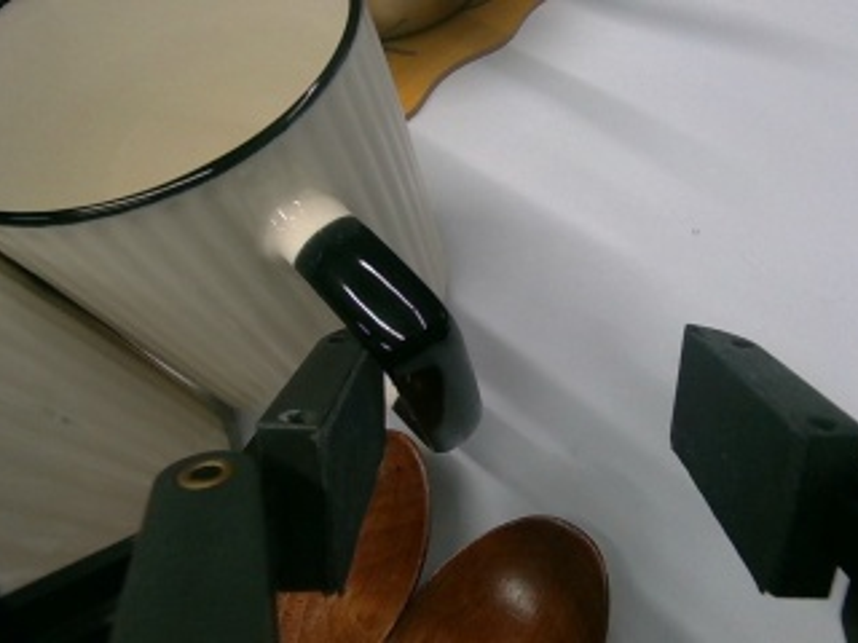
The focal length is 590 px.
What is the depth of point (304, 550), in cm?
7.1
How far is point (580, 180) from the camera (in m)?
0.202
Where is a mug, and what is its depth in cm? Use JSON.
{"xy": [49, 421], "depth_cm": 10.1}
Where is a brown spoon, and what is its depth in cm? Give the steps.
Pixel: (518, 590)
Opposite edges: (433, 580), (604, 580)
Apparent size = 604 - 433 = 171 px
Real size ~ 3.9 cm
Distance = focal length * real size / apparent size = 590 * 3.9 / 171 = 13.5 cm
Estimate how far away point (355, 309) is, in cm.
9.1
